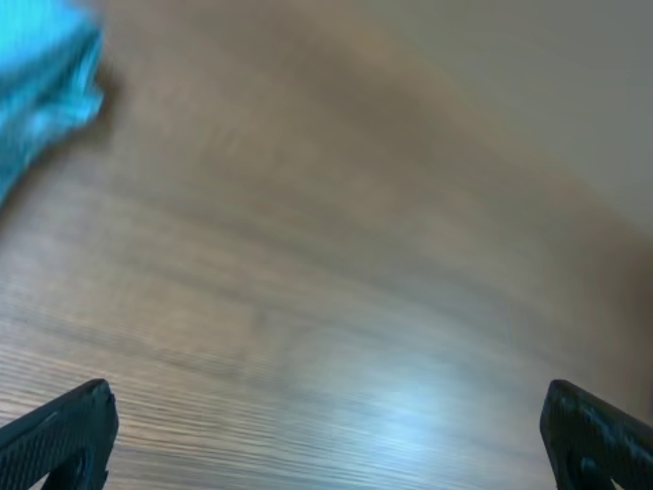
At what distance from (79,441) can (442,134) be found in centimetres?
41.3

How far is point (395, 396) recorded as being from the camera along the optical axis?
1.189ft

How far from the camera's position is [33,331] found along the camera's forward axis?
24.5 cm

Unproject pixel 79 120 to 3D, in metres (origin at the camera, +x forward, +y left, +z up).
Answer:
(0.246, 0.137, 0.069)

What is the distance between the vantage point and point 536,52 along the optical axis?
380 millimetres

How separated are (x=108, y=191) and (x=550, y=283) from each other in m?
0.45

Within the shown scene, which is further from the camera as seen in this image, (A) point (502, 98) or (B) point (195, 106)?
(A) point (502, 98)

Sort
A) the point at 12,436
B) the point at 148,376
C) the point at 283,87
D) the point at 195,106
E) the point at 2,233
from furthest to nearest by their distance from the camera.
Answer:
the point at 283,87
the point at 195,106
the point at 148,376
the point at 2,233
the point at 12,436

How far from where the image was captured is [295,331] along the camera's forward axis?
326 millimetres

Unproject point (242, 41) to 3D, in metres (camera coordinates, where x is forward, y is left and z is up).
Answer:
(0.337, 0.064, 0.155)

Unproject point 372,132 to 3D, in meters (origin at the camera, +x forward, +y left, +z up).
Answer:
(0.389, -0.040, 0.099)

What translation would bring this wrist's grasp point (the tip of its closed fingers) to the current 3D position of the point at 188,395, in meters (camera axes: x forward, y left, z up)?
(0.186, 0.088, -0.062)

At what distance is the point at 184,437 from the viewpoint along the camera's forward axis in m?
0.28

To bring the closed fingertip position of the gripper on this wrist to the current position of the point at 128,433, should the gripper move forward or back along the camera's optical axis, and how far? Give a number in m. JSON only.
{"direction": "forward", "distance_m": 0.167}

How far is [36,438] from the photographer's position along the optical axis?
71 millimetres

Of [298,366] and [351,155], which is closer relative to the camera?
[298,366]

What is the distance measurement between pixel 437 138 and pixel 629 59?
0.17m

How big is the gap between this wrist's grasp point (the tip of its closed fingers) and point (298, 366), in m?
0.23

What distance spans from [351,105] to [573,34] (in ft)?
0.61

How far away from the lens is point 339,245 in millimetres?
355

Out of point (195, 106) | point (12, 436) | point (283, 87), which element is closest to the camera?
point (12, 436)

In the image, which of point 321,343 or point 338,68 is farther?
point 338,68

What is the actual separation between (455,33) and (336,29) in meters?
0.10

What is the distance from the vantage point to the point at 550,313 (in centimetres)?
48.4

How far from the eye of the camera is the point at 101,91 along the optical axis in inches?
11.06

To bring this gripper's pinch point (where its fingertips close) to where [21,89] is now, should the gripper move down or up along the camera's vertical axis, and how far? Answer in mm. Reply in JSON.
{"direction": "up", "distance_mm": 110}

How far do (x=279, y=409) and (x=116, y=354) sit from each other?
0.377 ft
